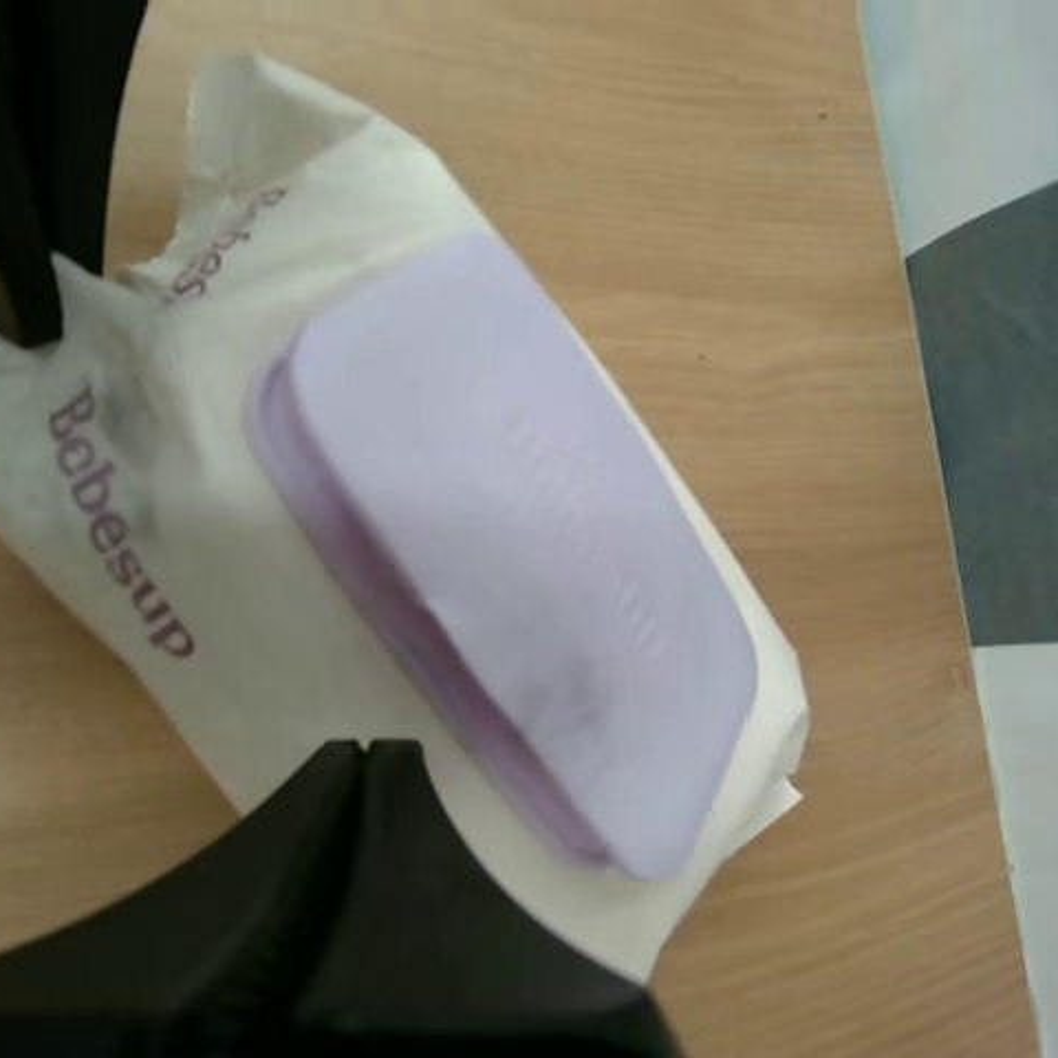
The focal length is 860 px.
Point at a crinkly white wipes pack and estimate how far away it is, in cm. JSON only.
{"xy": [109, 450], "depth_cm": 13.9}
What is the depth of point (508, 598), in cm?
14.8
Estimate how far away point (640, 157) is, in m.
0.287
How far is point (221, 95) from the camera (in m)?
0.182
